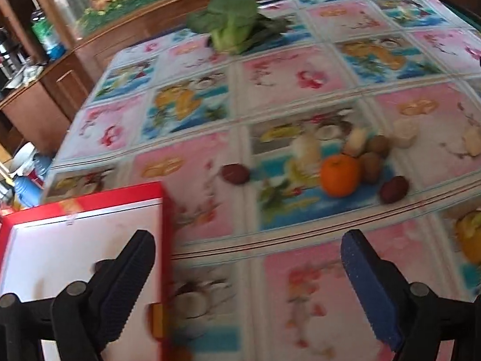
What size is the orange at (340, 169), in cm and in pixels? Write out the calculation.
True span ≈ 3.3 cm
Edge pixels: (340, 153), (340, 197)
Span in pixels = 197 - 153 = 44 px
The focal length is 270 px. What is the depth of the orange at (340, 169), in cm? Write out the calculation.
Distance from the camera = focal length * true span / span in pixels = 270 * 3.3 / 44 = 20.2 cm
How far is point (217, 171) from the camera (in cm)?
26.3
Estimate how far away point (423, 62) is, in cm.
29.4
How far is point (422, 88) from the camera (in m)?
0.262
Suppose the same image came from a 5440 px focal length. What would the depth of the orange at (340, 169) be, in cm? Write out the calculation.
Distance from the camera = focal length * true span / span in pixels = 5440 * 3.3 / 44 = 408.0 cm
